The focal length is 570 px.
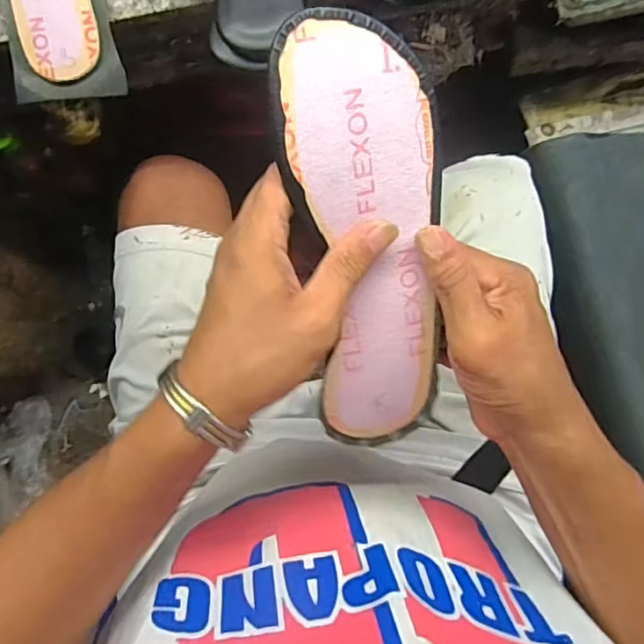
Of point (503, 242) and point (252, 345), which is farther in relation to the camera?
point (503, 242)

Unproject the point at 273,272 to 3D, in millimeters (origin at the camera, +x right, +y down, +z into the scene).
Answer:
(-25, -27, 285)

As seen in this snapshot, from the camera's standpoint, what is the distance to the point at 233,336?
283 millimetres

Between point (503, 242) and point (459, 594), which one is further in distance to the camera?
point (503, 242)

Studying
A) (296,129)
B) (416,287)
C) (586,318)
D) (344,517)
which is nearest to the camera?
(296,129)

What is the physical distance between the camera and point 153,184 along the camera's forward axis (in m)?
0.517

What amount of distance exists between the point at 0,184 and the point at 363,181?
37.07 inches

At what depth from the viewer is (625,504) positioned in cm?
33.3

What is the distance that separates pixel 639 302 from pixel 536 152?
7.43 inches

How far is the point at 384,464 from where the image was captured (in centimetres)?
47.1

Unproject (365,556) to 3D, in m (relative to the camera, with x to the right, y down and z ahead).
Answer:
(0.023, 0.127, 0.345)

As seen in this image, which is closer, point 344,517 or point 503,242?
point 344,517

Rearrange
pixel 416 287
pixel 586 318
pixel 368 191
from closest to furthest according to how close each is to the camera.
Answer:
pixel 368 191 → pixel 416 287 → pixel 586 318

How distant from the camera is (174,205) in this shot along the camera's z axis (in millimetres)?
513

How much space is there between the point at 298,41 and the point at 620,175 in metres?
0.469

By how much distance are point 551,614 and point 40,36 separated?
1.687 ft

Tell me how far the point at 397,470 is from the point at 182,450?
0.219 meters

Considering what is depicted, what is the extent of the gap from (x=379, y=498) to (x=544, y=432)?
0.127 meters

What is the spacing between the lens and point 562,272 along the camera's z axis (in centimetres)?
64.0

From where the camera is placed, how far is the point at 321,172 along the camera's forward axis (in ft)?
0.963

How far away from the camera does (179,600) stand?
32.2 cm

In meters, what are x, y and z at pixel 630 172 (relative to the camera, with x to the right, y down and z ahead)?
(0.324, -0.163, 0.606)

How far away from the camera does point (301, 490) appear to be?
40.9 cm
